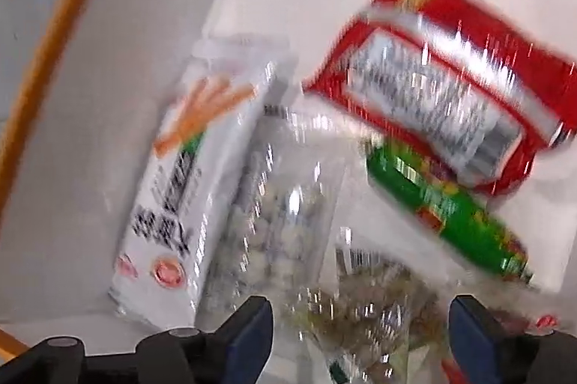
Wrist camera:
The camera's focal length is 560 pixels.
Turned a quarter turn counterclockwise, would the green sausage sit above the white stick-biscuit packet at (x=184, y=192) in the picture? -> Yes.
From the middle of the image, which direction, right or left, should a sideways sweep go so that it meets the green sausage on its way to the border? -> Right.
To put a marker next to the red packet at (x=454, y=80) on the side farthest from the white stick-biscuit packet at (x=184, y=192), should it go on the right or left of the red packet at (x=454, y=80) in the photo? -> Right.
